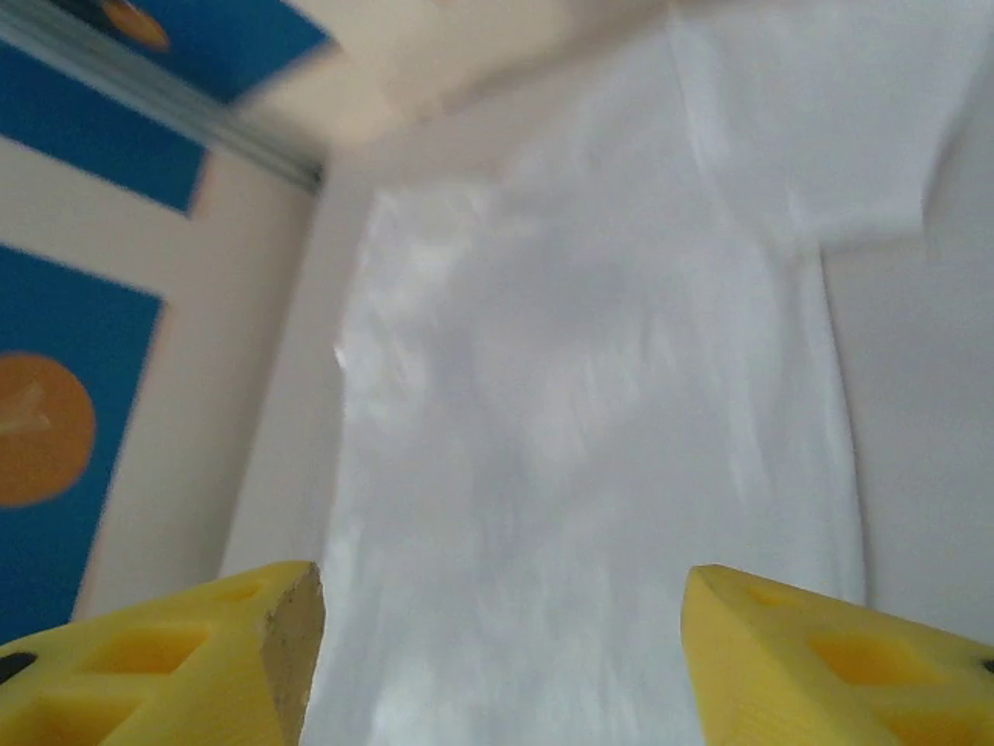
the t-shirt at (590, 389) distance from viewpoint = 445 millimetres
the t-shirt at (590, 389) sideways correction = Right: 66 millimetres
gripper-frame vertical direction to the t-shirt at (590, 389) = Down
